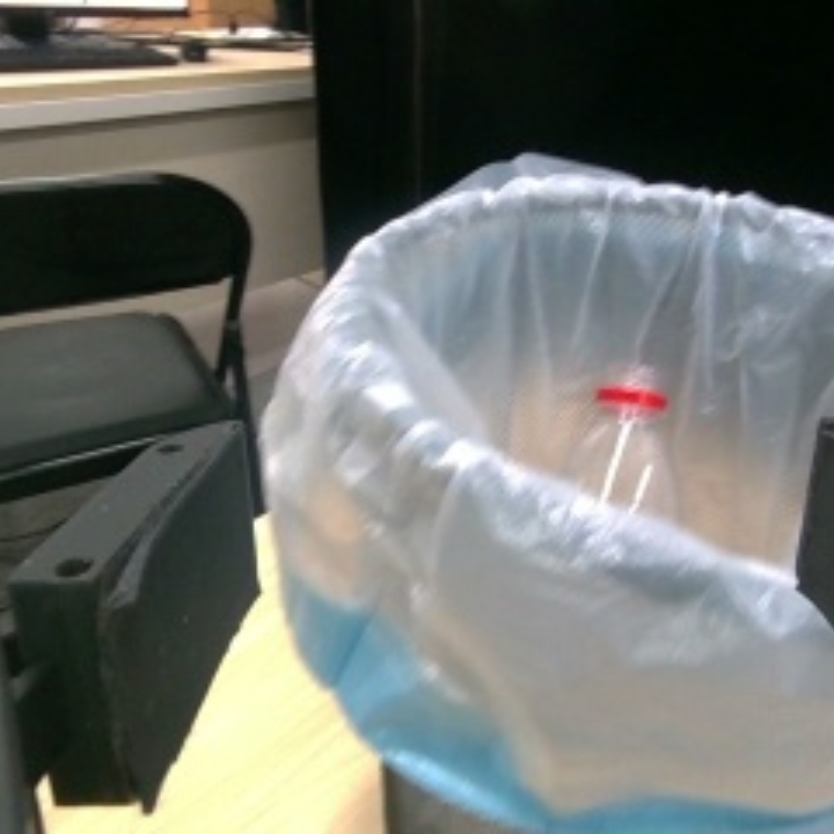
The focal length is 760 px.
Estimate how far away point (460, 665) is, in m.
0.168
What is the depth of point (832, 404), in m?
0.304
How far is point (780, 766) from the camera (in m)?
0.141
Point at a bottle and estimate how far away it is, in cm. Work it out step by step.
Pixel: (620, 460)
Edges: (576, 452), (662, 442)
Size in the image = √((662 − 576)² + (452 − 442)²) = 87 px
True size ≈ 3.8 cm
Distance from the camera = focal length × true size ÷ size in the image = 760 × 3.8 ÷ 87 = 33.2 cm
